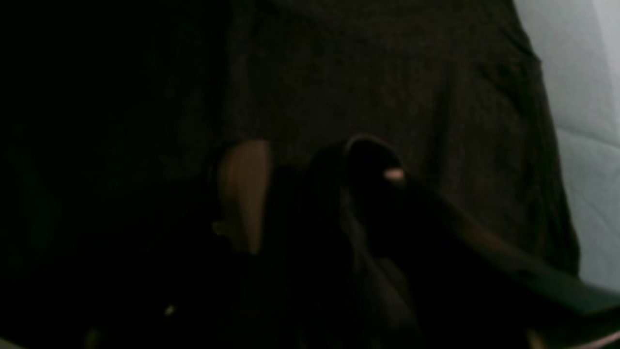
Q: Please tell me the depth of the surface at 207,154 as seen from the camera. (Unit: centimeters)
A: 14.4 centimeters
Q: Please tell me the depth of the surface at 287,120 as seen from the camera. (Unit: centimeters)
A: 15.2 centimeters
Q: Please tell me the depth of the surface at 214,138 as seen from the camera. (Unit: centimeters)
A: 14.6 centimeters
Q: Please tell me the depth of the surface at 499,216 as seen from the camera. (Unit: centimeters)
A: 16.4 centimeters
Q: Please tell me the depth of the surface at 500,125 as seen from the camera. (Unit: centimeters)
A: 17.5 centimeters
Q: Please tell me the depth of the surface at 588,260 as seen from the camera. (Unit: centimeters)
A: 17.2 centimeters
